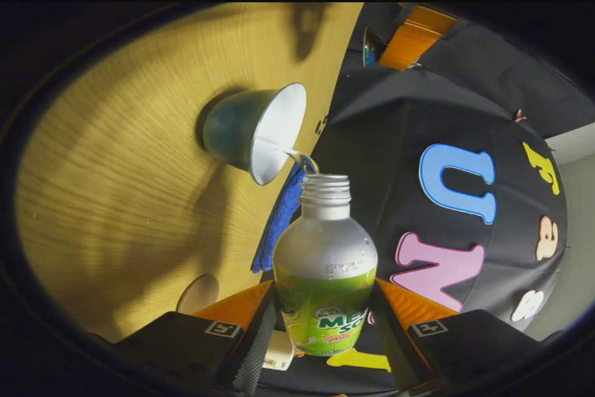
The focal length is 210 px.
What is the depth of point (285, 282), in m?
0.115
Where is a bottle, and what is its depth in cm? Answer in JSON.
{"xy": [324, 251], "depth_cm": 10.7}
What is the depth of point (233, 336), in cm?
7.0
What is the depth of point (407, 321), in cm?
8.7
